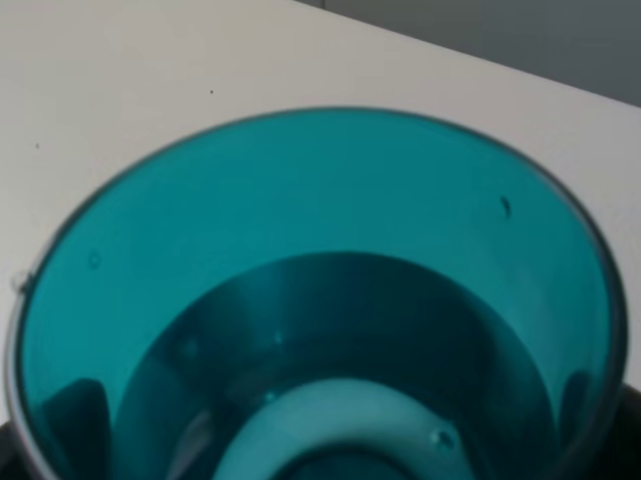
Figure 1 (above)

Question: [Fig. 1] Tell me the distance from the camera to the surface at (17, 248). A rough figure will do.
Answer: ~23 centimeters

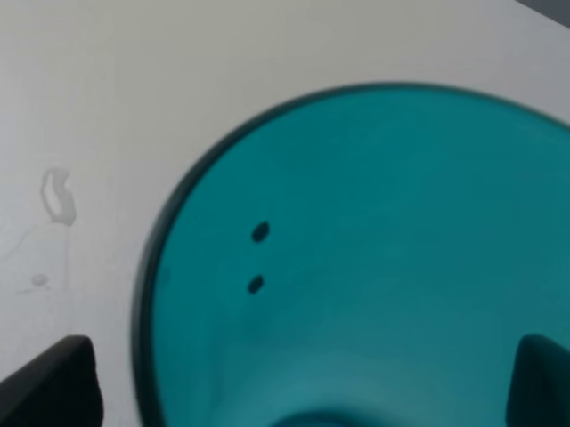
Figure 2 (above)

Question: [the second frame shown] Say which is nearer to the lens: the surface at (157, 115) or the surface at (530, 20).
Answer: The surface at (157, 115)

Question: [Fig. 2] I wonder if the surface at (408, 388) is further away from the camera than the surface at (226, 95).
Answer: Nope

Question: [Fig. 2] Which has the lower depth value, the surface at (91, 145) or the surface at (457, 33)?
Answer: The surface at (91, 145)

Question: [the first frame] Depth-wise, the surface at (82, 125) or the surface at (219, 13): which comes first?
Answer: The surface at (82, 125)

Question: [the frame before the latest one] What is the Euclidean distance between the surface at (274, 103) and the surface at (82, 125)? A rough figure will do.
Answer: ~9 centimeters

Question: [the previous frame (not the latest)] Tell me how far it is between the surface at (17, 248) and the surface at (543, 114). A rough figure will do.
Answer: ~21 centimeters

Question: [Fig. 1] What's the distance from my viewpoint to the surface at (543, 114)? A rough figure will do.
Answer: ~26 centimeters

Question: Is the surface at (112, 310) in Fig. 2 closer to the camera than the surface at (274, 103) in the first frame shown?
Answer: Yep

